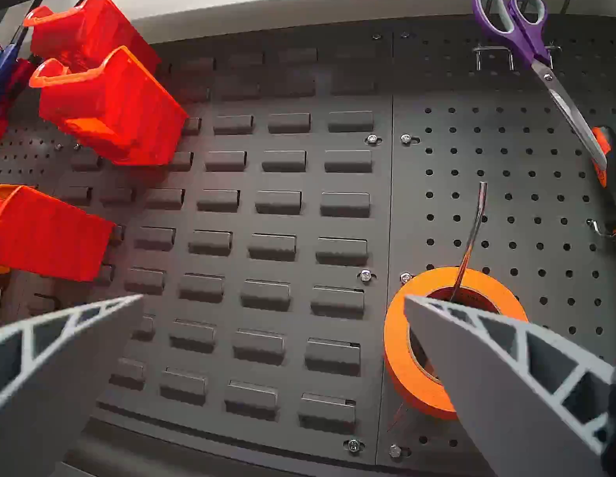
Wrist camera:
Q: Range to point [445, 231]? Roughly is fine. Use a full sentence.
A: Point [445, 231] lies at roughly 377 millimeters from the camera.
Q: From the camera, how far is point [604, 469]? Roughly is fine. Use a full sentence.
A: Along the camera's viewing axis, point [604, 469] is 50 millimeters out.
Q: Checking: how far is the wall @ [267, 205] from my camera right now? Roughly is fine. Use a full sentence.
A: Seen from the camera, the wall @ [267, 205] lies at a depth of 419 millimeters.
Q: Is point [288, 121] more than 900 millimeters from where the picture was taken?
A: no
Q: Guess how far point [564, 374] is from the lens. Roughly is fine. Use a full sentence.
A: The distance from the camera to point [564, 374] comes out to 70 millimeters.
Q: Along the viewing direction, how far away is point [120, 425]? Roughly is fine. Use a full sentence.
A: In camera coordinates, point [120, 425] has a depth of 385 millimeters.
